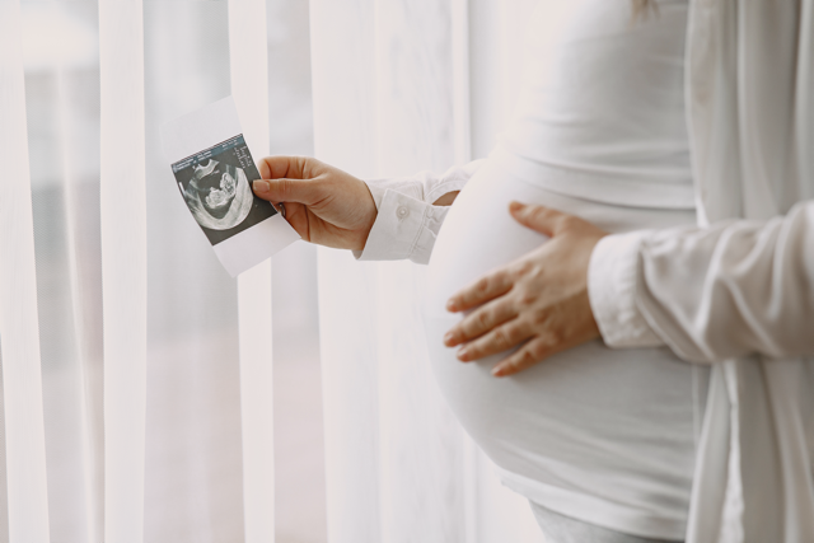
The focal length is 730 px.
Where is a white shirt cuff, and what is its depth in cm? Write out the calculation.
Position in the image: (618, 291)
Edge pixels: (611, 235), (626, 347)
Span in pixels = sqrt((626 - 611)^2 + (347 - 235)^2) = 113 px
True span ≈ 10.5 cm
Distance = focal length * true span / span in pixels = 730 * 10.5 / 113 = 67.8 cm
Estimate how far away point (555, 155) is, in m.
0.774
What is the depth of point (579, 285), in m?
0.707
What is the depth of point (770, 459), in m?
0.691
